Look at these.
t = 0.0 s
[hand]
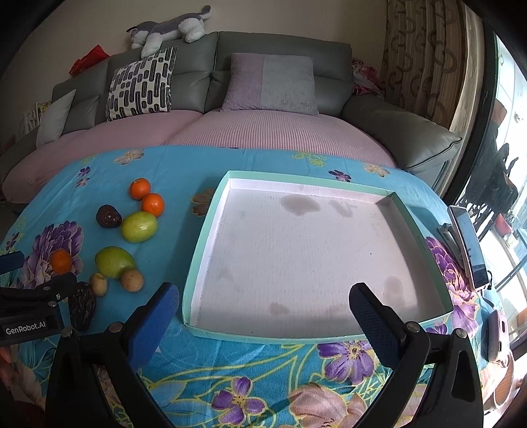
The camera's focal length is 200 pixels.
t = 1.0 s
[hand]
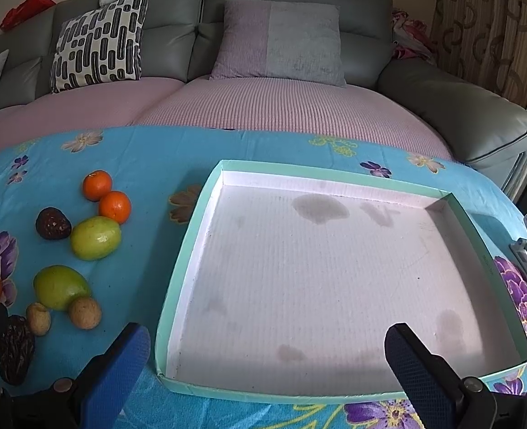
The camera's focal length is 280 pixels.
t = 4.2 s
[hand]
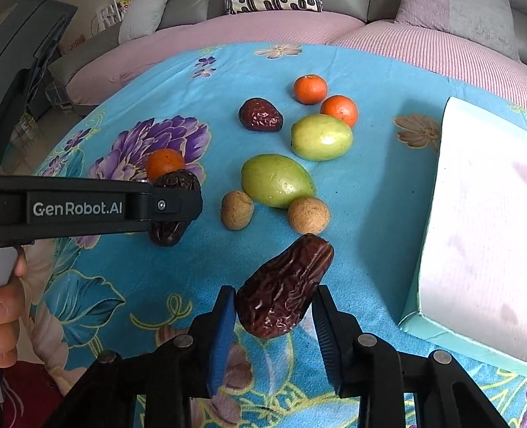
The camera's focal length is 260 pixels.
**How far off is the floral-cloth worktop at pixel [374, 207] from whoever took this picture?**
roughly 6.6 inches

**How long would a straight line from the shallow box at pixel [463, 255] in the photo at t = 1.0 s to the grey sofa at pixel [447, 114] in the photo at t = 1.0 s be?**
roughly 19.6 inches

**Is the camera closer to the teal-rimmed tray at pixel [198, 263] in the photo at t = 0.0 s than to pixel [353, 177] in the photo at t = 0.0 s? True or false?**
true

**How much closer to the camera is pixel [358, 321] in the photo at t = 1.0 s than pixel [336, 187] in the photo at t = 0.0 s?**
4.5 inches

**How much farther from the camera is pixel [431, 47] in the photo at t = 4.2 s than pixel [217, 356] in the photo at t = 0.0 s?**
9.0 inches

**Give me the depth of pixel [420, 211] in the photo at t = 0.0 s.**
roughly 12.4 inches

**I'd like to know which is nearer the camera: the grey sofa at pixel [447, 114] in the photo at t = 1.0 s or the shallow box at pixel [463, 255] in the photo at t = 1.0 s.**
the shallow box

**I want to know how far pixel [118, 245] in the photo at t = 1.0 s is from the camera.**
roughly 9.3 inches

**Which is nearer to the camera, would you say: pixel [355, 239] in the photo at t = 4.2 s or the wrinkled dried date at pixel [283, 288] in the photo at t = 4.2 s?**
the wrinkled dried date at pixel [283, 288] in the photo at t = 4.2 s

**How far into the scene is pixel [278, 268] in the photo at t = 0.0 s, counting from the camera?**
roughly 8.4 inches

